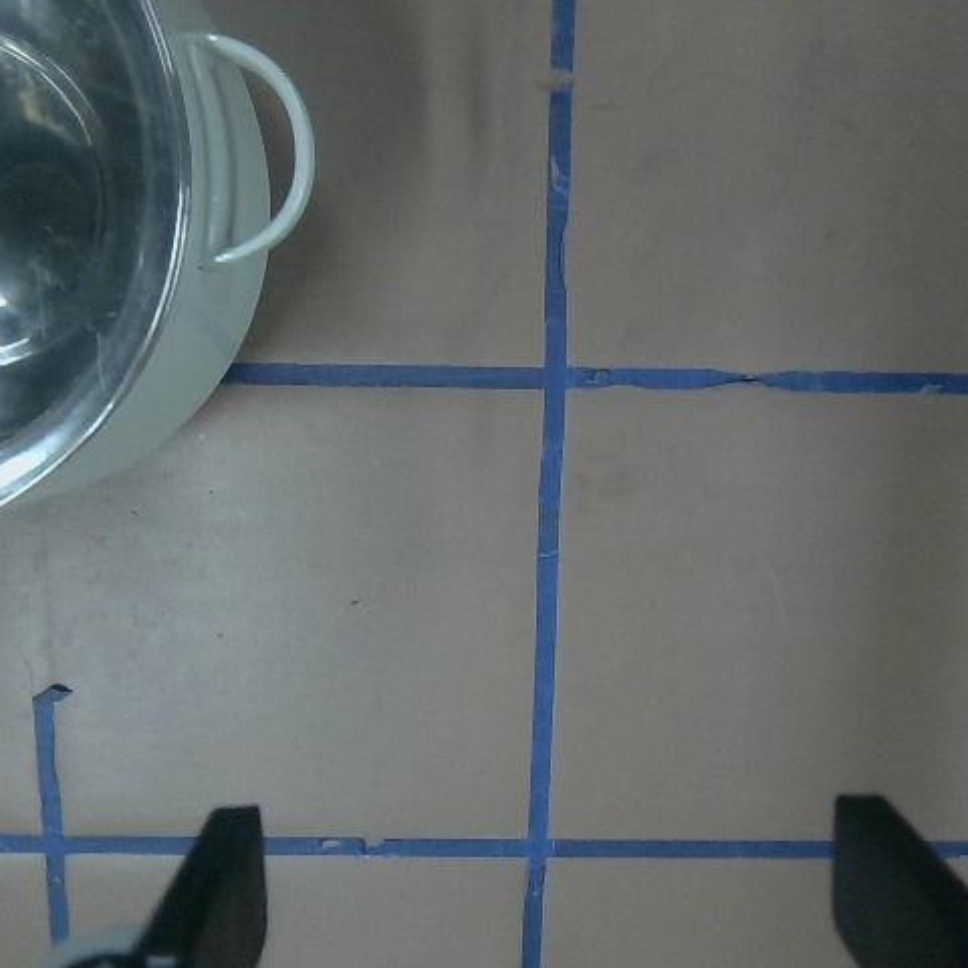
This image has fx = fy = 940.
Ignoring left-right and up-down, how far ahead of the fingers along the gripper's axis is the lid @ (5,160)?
About 0.233 m
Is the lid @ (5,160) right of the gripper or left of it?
Left
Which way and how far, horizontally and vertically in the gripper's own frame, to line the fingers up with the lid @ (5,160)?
Left by 0.200 m, up by 0.163 m
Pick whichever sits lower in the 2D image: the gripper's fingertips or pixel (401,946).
Pixel (401,946)
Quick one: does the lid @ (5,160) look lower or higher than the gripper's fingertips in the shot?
Higher
